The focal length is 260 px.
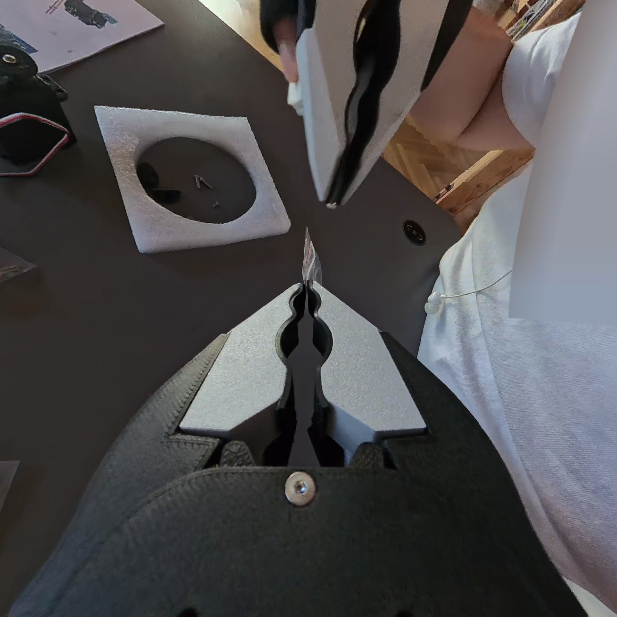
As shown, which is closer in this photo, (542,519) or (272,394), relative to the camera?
(272,394)

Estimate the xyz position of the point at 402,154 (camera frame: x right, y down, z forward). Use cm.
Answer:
(85.0, -139.0, 233.9)

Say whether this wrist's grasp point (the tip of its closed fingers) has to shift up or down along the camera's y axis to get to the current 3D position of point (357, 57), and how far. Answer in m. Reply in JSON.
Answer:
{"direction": "up", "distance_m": 0.124}

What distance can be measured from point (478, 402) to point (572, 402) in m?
0.051

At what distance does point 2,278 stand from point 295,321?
0.572 feet

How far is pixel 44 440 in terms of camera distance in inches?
5.23

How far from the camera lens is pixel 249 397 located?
0.073 metres

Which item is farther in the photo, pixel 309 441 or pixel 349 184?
pixel 309 441

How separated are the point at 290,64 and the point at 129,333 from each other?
0.176 meters

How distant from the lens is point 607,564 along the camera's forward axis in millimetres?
135

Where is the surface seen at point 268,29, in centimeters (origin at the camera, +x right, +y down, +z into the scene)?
(-1.9, -13.4, 12.4)

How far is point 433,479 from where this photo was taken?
55 mm

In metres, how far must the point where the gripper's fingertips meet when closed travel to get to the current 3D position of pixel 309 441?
0.113

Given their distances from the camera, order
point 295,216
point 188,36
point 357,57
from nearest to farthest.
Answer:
point 357,57, point 295,216, point 188,36

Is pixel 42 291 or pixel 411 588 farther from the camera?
pixel 42 291

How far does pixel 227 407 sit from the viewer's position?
0.229ft

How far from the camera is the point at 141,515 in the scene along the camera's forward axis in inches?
1.85

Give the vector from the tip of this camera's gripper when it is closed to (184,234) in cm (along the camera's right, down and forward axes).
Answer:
(-8.8, -3.9, 3.3)

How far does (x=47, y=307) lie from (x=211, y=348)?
0.134m

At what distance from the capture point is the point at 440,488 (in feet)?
0.175

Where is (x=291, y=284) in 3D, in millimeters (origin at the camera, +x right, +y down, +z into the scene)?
(-14, -21, 221)

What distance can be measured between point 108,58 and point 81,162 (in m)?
0.115

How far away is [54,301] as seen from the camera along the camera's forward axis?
0.153 meters

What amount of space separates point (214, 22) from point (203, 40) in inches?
1.68

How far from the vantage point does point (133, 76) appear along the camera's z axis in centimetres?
22.5

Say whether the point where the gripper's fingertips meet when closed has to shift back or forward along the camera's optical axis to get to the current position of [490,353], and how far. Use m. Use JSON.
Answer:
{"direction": "forward", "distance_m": 0.037}

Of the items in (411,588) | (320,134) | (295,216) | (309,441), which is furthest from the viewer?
(295,216)
